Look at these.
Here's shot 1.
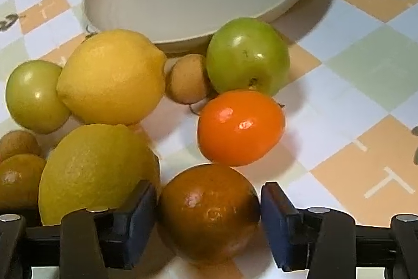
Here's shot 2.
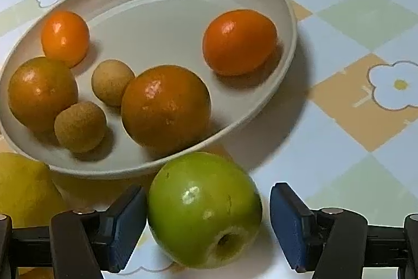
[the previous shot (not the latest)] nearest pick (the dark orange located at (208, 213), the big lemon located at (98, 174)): the dark orange
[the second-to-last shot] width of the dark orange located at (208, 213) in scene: 38 mm
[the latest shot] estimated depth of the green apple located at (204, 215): 126 mm
